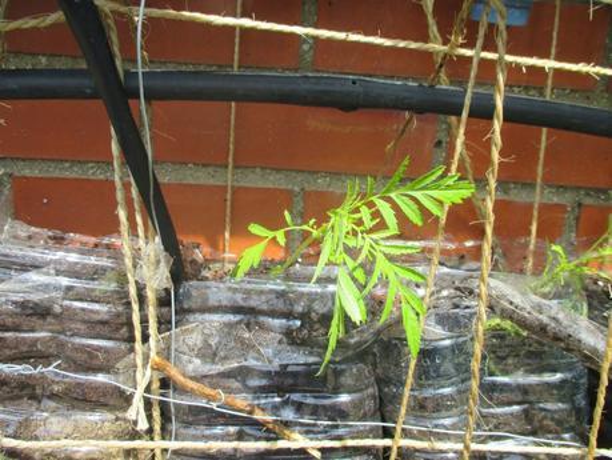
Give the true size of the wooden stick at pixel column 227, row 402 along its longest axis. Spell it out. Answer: fourteen centimetres
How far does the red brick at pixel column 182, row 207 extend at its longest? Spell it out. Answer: twenty-five centimetres
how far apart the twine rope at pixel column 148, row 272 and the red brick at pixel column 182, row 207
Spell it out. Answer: eighteen centimetres
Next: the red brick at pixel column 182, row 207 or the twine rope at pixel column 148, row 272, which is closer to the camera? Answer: the twine rope
